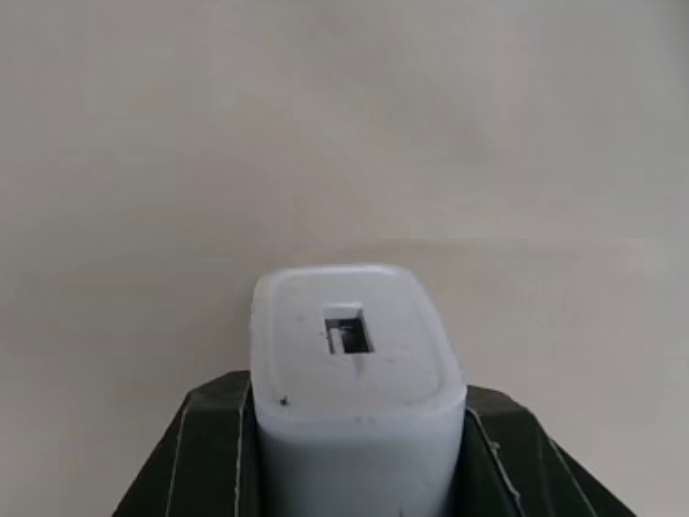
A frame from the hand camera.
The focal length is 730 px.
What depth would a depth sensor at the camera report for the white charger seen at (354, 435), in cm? 7.1
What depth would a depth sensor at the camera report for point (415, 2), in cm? 10.7
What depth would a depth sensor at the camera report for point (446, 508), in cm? 7.7
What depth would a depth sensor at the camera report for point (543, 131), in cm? 11.9
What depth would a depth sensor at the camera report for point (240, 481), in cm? 6.7
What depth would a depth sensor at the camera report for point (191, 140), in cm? 10.7
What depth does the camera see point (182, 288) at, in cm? 11.4
